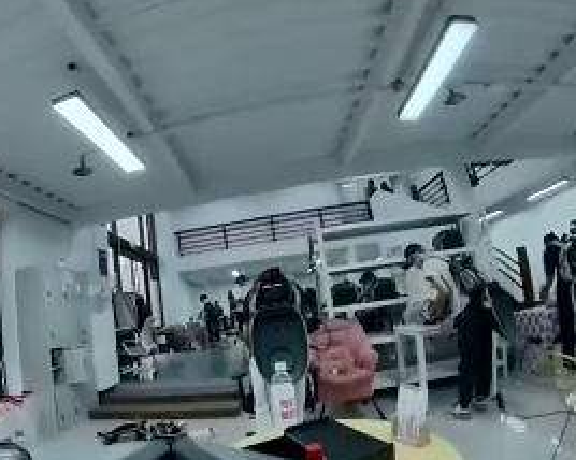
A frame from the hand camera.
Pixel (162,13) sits 1.73 m from the camera.
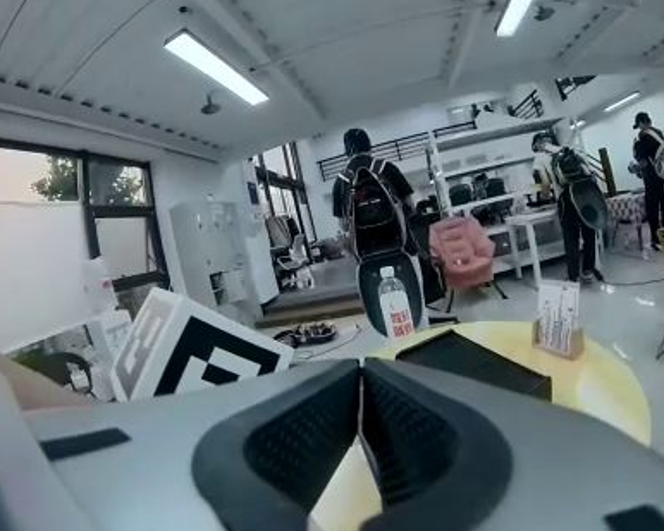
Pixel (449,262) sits 2.53 m from the camera.
